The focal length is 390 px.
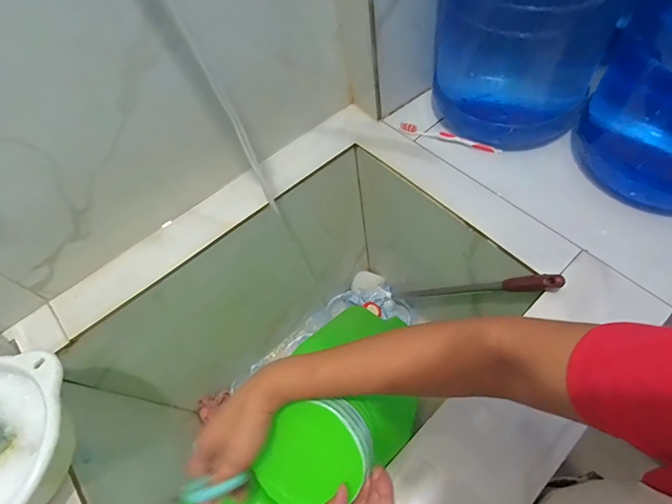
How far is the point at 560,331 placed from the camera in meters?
0.283

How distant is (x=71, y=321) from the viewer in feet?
1.975

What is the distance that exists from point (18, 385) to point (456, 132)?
704mm

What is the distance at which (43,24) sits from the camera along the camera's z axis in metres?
0.442

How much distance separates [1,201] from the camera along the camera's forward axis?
50.4cm

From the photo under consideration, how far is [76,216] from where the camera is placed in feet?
1.845

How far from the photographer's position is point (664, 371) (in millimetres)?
203

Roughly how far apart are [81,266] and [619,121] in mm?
869

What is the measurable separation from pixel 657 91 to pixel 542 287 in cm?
35.7

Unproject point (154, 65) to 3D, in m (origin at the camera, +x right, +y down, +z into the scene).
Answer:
(-0.224, -0.234, 0.519)

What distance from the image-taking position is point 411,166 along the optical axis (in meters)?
0.653

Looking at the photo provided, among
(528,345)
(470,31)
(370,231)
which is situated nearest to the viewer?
(528,345)

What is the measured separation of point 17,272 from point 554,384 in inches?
25.84

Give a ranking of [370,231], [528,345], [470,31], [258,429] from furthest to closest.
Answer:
1. [370,231]
2. [470,31]
3. [258,429]
4. [528,345]

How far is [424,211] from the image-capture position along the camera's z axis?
0.661m

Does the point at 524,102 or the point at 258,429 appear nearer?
the point at 258,429

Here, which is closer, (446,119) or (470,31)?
(470,31)

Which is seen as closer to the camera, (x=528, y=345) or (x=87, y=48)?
(x=528, y=345)

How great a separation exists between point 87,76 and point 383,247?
61.2 centimetres

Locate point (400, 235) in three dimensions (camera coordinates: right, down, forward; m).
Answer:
(0.138, -0.035, 0.810)

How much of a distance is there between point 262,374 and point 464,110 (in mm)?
505

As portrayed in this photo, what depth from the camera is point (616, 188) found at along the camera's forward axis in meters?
0.552

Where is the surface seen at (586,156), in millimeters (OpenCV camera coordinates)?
(381, -145, 564)
